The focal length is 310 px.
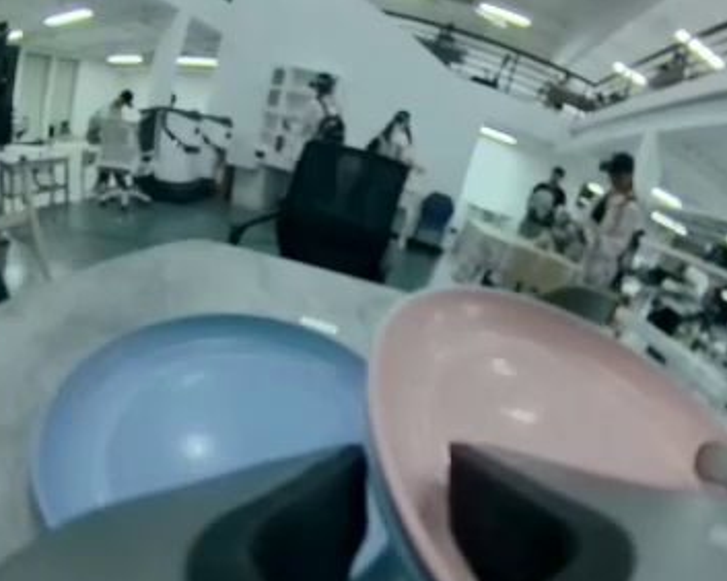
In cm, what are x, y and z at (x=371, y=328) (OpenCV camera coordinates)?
(1.0, 4.8, 39.1)

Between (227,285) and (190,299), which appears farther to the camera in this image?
(227,285)

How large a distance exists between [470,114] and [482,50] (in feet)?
7.948

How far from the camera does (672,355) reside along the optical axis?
71.52 inches

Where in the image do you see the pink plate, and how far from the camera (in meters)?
(546, 384), 0.148 meters

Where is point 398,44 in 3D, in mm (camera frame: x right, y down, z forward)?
(349, -2993, 3174)

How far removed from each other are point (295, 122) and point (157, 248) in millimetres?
3791

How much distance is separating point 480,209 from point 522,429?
621.5cm

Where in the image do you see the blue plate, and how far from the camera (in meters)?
(186,415), 0.216 meters

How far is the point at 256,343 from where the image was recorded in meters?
0.282

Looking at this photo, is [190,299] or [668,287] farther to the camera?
[668,287]

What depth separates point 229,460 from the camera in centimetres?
19.7

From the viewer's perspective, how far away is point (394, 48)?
319.5cm

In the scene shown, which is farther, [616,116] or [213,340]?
[616,116]

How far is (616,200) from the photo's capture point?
4.990 feet

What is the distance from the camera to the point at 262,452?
209 mm

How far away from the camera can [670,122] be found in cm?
195.0

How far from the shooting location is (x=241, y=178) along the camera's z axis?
3.597 m

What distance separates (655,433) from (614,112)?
186.10 inches
